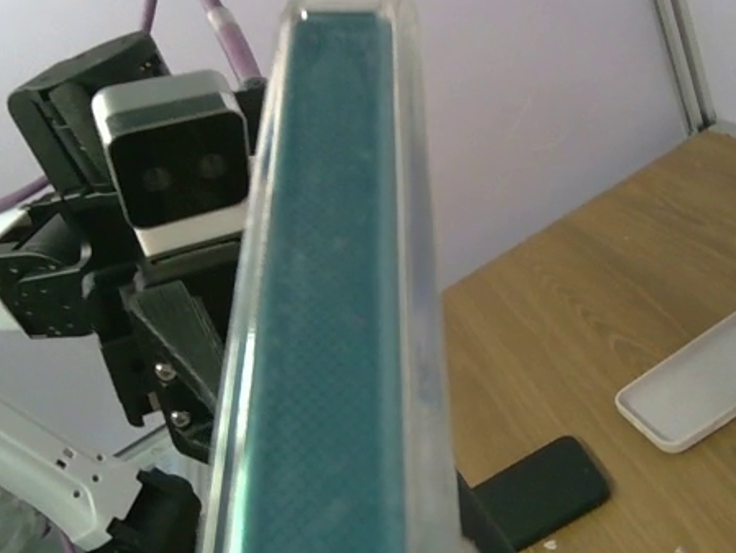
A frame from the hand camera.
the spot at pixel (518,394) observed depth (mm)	623
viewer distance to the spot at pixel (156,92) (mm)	194
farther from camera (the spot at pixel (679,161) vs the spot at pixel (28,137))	spot at pixel (679,161)
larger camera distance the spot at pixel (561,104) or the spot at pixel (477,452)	spot at pixel (561,104)
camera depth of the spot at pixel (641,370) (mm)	572
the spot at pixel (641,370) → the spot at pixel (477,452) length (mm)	164
